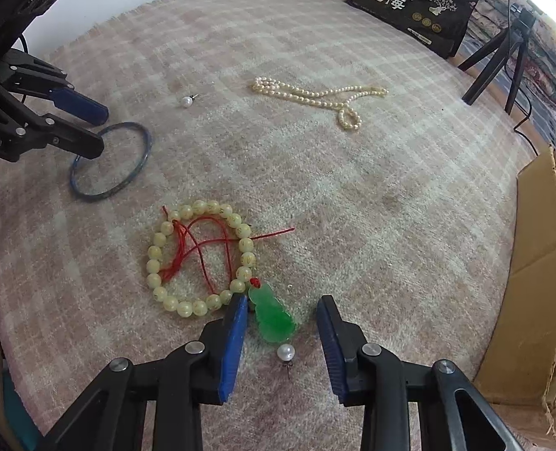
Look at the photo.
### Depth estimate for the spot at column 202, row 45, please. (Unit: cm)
21.3 centimetres

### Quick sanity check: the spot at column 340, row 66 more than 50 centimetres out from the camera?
no

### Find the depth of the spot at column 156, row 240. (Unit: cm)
12.5 centimetres

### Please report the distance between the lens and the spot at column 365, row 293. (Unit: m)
0.127 metres

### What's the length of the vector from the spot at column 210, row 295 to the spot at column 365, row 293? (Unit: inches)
3.2 inches

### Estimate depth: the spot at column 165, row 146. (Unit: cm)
15.6 centimetres

